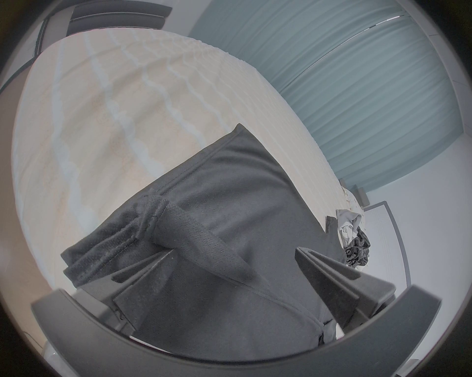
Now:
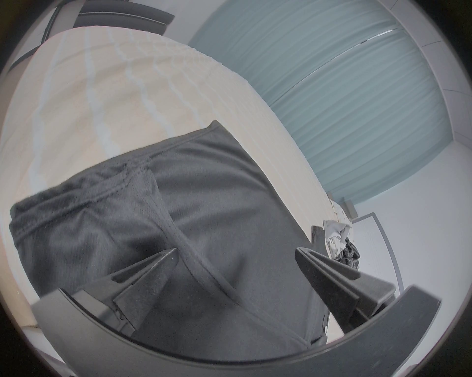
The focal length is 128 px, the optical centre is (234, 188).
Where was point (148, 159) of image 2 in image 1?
[191, 174]
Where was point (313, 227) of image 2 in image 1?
[327, 218]
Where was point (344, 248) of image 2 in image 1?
[356, 237]
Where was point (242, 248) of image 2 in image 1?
[271, 242]
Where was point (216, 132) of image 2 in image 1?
[242, 136]
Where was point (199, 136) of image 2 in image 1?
[227, 143]
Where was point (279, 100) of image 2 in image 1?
[289, 87]
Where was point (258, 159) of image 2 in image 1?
[277, 156]
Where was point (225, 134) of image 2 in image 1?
[249, 137]
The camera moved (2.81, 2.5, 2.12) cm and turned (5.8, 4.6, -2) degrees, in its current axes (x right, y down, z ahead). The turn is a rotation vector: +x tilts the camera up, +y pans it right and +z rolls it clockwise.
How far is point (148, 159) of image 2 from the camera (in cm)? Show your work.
Match in image 1: (191, 174)
Lens distortion: too large to triangulate
Depth ≈ 11.3 cm
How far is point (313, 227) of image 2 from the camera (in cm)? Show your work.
Match in image 1: (327, 218)
Lens distortion: too large to triangulate
Depth ≈ 37.2 cm
